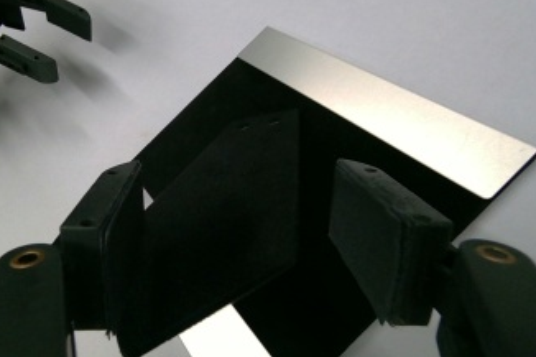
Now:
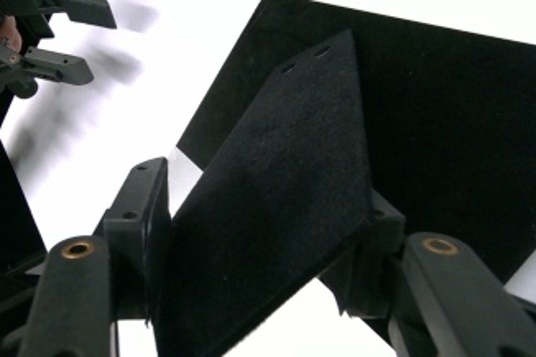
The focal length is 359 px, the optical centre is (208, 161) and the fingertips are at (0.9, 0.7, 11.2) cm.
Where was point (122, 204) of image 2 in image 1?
[83, 210]
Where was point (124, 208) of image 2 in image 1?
[84, 214]
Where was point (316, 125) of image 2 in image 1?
[263, 180]
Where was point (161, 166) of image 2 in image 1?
[133, 172]
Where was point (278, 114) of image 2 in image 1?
[232, 162]
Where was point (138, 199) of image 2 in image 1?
[101, 205]
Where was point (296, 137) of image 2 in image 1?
[246, 185]
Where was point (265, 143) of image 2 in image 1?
[219, 184]
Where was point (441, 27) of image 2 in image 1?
[362, 128]
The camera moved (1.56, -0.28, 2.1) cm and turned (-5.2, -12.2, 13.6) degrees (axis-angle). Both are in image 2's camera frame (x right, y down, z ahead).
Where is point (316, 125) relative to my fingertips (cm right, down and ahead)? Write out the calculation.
Same point in image 1: (263, 180)
Lens distortion: small
Without the rotation = (263, 180) rotated by (5.2, 12.2, -13.6) degrees = (344, 124)
Disparity in x = 344 − 316 = 28 px
Pixels from centre = 344 − 208 = 136 px
Depth = (focal length × move right − pixels from centre × move ahead) / disparity = (359 × 1.56 − 136 × 2.1) / 28 = (560.04 − 285.6) / 28 = 274.44 / 28 = 9.8 cm
Right of the camera = (x − centre x) × depth / focal length = (316 − 208) × 9.8 / 359 = 2.9 cm
Down from the camera = (y − centre y) × depth / focal length = (125 − 161) × 9.8 / 359 = -1.0 cm
From the fingertips = (right, down, depth) − fingertips = (2.9, -1.0, 9.8) − (0.9, 0.7, 11.2) = (2.0, -1.7, -1.4) cm
Would closing now pinch that exact spot? no
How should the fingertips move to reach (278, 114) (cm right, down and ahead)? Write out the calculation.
Same point in image 1: (232, 162)
Lens distortion: small
Without the rotation = (232, 162) rotated by (5.2, 12.2, -13.6) degrees = (306, 114)
Disparity in x = 306 − 278 = 28 px
Pixels from centre = 306 − 208 = 98 px
Depth = (focal length × move right − pixels from centre × move ahead) / disparity = (359 × 1.56 − 98 × 2.1) / 28 = (560.04 − 205.8) / 28 = 354.24 / 28 = 12.7 cm
Right of the camera = (x − centre x) × depth / focal length = (278 − 208) × 12.7 / 359 = 2.5 cm
Down from the camera = (y − centre y) × depth / focal length = (114 − 161) × 12.7 / 359 = -1.7 cm
From the fingertips = (right, down, depth) − fingertips = (2.5, -1.7, 12.7) − (0.9, 0.7, 11.2) = (1.6, -2.4, 1.5) cm
Would closing now pinch that exact spot? no
